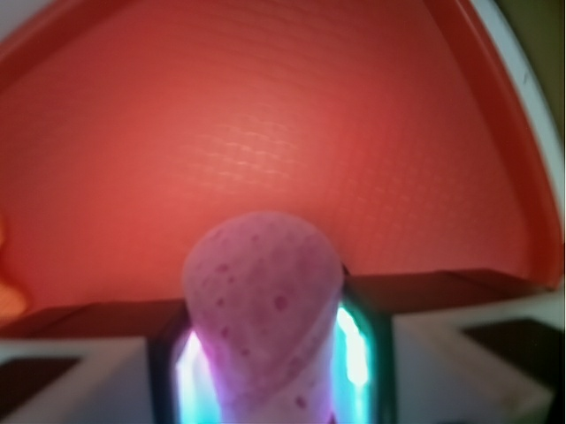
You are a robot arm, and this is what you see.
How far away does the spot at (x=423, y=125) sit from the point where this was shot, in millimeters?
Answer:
175
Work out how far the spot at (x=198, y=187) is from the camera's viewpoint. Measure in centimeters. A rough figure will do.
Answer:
17
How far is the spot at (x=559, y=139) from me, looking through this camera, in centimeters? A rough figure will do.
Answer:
19
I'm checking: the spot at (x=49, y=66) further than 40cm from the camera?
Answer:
no
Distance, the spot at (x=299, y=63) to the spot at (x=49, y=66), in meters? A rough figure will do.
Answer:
0.15
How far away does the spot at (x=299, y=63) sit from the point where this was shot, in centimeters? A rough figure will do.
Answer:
17
